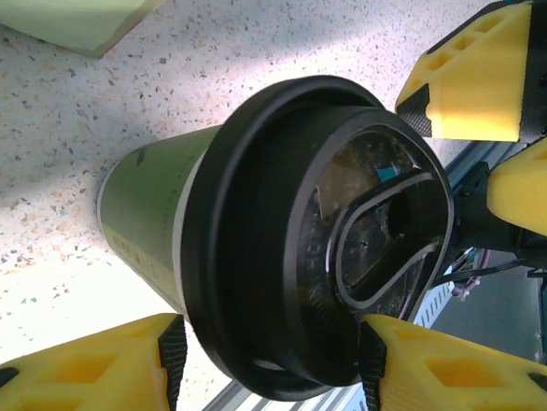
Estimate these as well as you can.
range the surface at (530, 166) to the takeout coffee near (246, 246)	7.4 centimeters
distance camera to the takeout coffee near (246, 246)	7.8 centimeters
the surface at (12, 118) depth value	14.6 centimeters
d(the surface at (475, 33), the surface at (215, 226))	14.4 centimeters
